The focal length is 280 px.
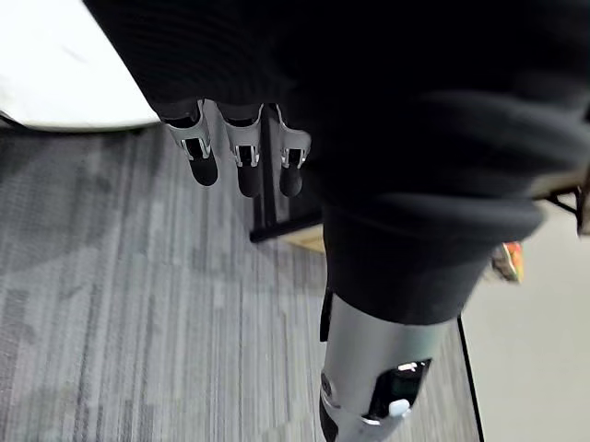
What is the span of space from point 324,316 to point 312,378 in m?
0.991

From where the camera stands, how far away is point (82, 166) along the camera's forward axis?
592 millimetres

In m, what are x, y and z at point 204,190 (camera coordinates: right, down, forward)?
(-0.284, -0.117, 0.804)

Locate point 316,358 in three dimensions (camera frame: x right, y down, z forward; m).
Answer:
(0.049, 0.454, 0.992)

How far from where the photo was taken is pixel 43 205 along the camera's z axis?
52.7cm

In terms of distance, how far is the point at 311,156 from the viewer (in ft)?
0.248

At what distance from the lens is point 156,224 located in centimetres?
67.8

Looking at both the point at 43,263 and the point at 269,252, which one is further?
the point at 269,252

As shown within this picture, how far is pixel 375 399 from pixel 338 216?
54 mm

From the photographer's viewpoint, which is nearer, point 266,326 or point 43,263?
point 43,263

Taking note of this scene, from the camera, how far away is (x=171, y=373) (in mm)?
626

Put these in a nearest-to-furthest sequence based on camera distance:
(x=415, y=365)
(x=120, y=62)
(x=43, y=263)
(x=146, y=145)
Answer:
1. (x=415, y=365)
2. (x=120, y=62)
3. (x=43, y=263)
4. (x=146, y=145)

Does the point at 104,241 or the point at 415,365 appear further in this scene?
the point at 104,241

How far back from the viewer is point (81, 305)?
53.4cm

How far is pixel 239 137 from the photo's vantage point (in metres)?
0.159

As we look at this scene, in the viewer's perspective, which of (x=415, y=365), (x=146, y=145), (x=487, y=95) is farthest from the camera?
(x=146, y=145)

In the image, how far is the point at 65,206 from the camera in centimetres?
55.3

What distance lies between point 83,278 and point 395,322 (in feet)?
2.160

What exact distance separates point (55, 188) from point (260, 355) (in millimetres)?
639

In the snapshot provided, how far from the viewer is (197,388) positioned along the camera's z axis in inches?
26.07

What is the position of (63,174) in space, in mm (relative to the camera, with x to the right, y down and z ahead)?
(-482, -114, 562)

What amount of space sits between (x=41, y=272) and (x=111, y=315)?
14.2 cm

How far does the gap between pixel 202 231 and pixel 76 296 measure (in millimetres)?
307
